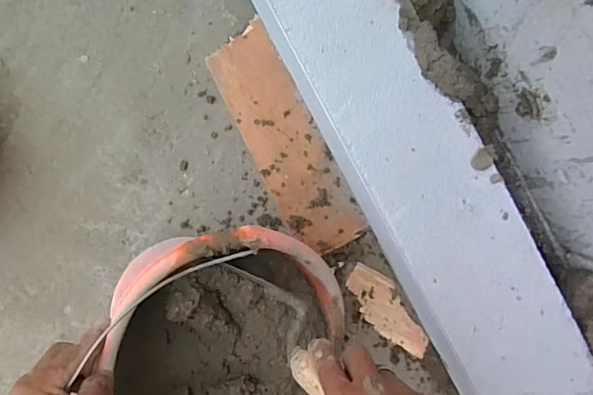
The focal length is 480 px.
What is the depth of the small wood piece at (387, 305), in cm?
60.7
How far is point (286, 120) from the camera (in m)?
0.590
